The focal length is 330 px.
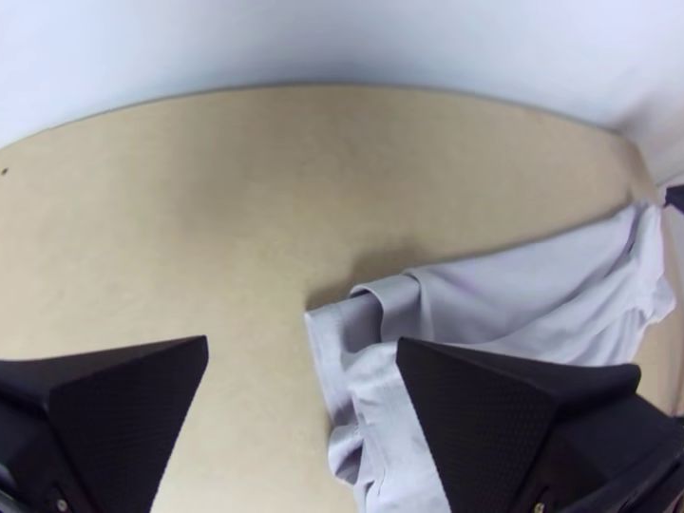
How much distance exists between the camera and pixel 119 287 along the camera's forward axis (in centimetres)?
16.1

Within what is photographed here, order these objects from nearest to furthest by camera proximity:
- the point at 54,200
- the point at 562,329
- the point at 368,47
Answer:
the point at 54,200, the point at 368,47, the point at 562,329

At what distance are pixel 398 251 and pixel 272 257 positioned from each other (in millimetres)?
86

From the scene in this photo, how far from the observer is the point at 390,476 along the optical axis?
0.566 ft

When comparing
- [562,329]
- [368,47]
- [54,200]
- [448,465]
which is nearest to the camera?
[448,465]

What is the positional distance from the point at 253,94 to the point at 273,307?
161mm

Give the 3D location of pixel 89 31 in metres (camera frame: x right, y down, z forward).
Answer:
(-0.148, -0.141, 0.119)

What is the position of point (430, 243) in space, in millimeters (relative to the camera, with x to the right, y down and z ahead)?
(65, -9, 234)

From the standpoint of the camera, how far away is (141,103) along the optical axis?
0.20 metres

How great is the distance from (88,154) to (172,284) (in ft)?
0.39

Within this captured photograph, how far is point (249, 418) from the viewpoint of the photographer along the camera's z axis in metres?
0.17

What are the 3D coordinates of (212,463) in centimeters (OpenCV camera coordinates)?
(-7.1, 12.1, 15.2)

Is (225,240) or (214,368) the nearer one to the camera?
(214,368)

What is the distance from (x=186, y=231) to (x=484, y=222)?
0.23m

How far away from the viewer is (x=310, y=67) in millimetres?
240

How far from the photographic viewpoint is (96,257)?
0.16m

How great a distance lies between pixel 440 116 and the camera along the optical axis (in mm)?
280

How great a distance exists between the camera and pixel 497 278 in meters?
0.25

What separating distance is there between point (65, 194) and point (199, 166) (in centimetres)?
10.0

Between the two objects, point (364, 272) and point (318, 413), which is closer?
point (318, 413)

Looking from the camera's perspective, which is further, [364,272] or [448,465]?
[364,272]

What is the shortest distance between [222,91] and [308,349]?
19.7cm

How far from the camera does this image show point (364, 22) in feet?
0.67
